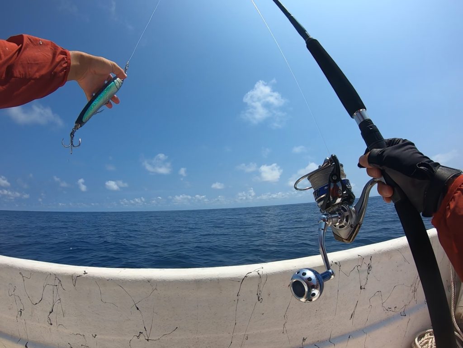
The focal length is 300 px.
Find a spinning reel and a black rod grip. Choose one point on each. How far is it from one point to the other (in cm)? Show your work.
Spinning reel: at (333, 217), depth ≈ 42.1 cm
Black rod grip: at (336, 78), depth ≈ 50.7 cm
Offset across the image ≈ 22.9 cm
Depth offset = 50.7 - 42.1 = 8.6 cm
Straight-line distance = sqrt(offset across the image^2 + depth offset^2) = sqrt(22.9^2 + 8.6^2) = 24.5 cm
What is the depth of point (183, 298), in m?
0.560
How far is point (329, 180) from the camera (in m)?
0.458
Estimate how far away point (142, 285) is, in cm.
55.4
